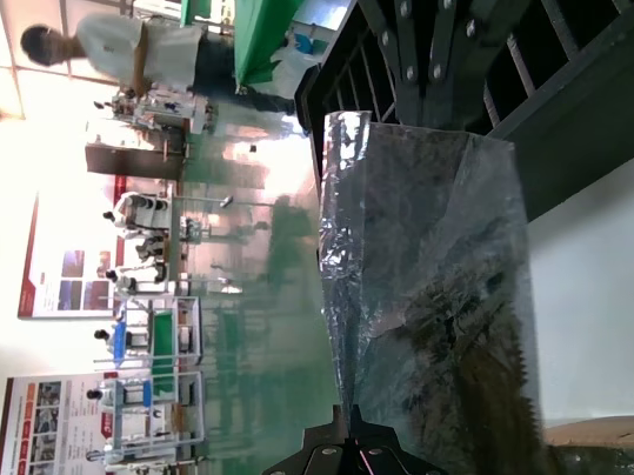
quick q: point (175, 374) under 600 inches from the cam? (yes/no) Yes.
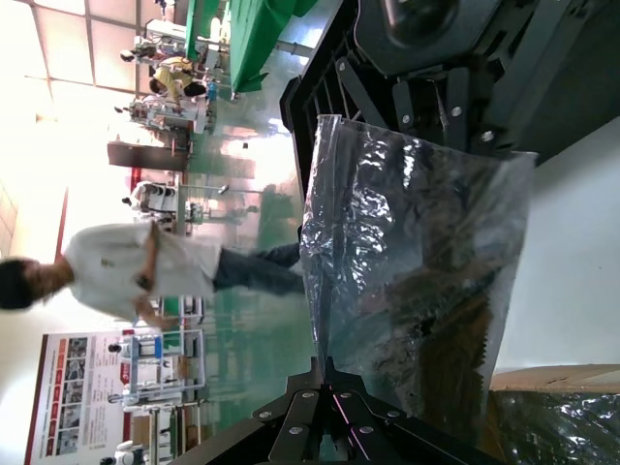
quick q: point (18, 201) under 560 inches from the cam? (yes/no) Yes.
